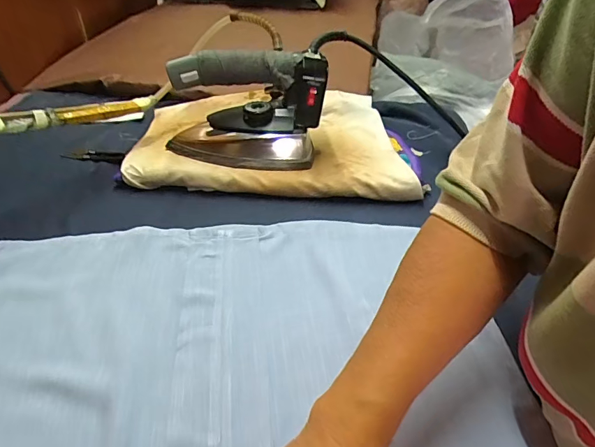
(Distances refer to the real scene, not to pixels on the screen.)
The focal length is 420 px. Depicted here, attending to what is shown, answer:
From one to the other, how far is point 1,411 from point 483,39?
1683 mm

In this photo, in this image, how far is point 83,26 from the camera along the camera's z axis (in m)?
1.06

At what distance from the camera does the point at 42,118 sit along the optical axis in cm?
46.4

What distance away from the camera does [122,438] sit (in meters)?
0.30

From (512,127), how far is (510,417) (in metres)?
0.23

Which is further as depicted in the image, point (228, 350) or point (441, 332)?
point (228, 350)

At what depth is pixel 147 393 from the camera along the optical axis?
0.33m

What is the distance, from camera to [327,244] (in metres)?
0.47

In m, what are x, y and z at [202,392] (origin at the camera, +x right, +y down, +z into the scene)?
(-0.077, 0.137, 0.339)

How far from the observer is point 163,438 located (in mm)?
308

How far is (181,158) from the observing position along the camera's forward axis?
55.0 cm

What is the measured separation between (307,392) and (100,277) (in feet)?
0.79

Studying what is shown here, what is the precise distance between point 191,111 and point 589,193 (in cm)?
58.9

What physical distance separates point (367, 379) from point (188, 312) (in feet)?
0.67

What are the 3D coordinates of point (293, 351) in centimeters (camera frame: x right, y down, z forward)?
(-0.3, 11.3, 36.7)

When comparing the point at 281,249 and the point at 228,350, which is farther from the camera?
the point at 281,249

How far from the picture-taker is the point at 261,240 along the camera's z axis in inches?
18.86

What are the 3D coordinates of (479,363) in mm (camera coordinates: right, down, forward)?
(157, 121, 360)

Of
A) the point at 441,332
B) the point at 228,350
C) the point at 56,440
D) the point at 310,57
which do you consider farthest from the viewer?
the point at 310,57

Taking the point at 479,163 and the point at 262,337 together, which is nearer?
the point at 479,163

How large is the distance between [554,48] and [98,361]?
1.276 feet

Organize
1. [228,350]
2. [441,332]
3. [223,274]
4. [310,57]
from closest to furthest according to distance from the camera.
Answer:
[441,332], [228,350], [223,274], [310,57]

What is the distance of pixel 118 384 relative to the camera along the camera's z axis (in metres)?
0.34
